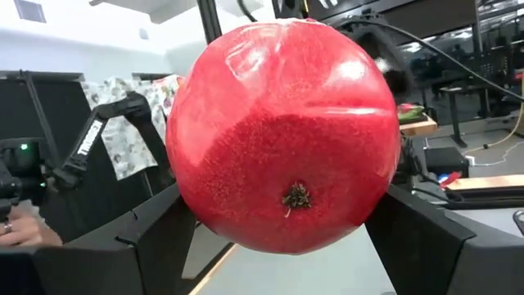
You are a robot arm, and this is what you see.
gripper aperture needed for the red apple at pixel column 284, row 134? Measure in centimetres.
6.6
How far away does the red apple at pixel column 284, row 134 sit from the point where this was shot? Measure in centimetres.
6.7
